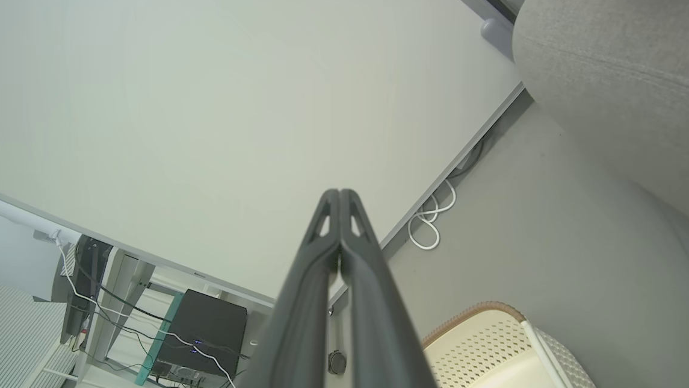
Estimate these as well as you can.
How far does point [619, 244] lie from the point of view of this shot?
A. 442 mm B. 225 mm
A
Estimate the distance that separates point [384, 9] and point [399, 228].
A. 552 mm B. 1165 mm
A
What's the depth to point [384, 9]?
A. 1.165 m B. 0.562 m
B
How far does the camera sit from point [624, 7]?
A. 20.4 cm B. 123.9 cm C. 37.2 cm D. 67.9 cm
A
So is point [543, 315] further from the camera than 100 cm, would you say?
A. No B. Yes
A
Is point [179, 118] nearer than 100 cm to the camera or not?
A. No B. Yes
B
